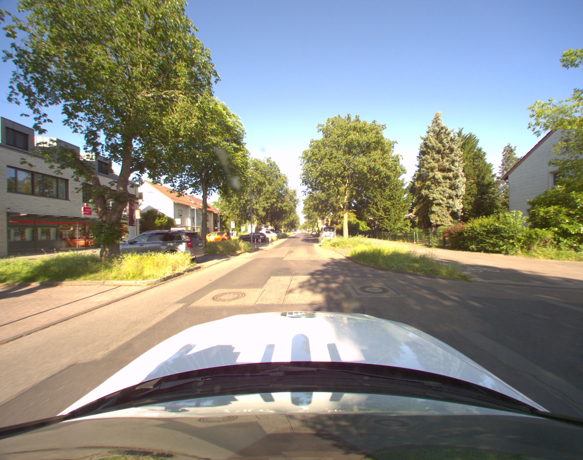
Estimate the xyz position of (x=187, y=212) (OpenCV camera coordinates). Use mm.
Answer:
(-20008, -2920, 40558)

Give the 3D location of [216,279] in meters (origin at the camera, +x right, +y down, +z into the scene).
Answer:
(-2.64, 1.69, 7.31)

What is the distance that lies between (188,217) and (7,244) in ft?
85.1

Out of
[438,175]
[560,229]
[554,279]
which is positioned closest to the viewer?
[554,279]

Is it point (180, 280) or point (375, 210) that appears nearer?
point (180, 280)

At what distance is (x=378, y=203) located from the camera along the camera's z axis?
997 inches

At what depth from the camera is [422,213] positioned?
99.2 feet

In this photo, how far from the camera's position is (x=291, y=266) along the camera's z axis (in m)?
9.42

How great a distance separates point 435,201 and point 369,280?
25.1 meters

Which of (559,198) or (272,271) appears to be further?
(559,198)

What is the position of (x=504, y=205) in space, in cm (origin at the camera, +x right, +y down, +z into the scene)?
(2622, -290, 2735)

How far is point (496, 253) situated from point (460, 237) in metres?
2.21

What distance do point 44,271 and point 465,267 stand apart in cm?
1481

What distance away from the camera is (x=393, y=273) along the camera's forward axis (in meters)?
7.61

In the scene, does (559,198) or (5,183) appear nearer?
(559,198)

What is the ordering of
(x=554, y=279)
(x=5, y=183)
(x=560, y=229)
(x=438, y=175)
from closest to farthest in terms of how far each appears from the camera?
1. (x=554, y=279)
2. (x=560, y=229)
3. (x=5, y=183)
4. (x=438, y=175)

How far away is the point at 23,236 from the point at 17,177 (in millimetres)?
4214

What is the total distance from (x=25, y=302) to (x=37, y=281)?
2488mm

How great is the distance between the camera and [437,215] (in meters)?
26.9

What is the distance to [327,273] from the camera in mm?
7859

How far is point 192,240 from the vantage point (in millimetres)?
10891

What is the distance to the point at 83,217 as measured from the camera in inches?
756

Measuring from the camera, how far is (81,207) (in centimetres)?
2018
